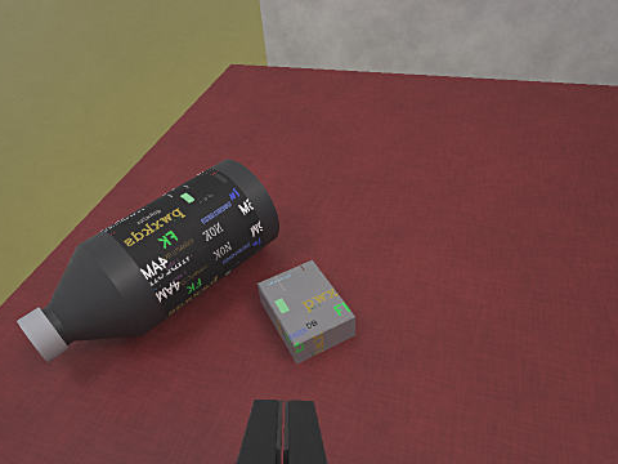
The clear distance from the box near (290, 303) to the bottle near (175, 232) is 2 cm.
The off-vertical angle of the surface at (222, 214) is 47°.
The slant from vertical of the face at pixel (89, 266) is 56°.
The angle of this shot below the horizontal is 43°.
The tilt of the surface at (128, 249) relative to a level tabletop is 21°.
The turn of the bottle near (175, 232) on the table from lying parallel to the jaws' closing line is 45°.
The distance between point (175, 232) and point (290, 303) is 8 cm.
